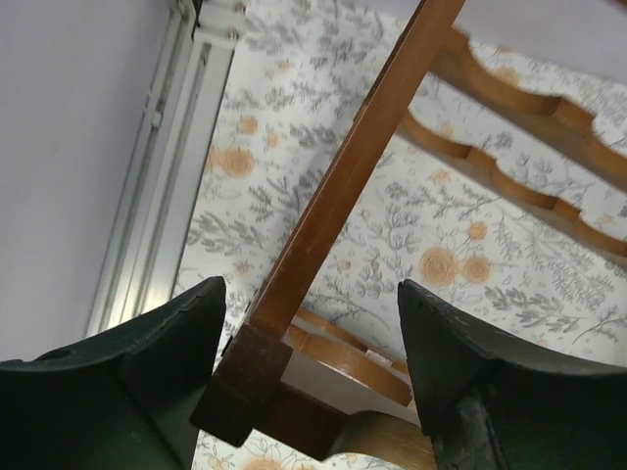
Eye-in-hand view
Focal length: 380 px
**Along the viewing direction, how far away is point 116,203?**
Roughly 0.391 m.

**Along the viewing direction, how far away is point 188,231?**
Roughly 0.362 m.

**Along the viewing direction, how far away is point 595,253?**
Roughly 0.400 m.

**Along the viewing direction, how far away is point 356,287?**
Roughly 0.373 m.

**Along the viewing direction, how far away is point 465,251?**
Roughly 0.386 m.

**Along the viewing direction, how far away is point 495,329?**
Roughly 0.095 m.

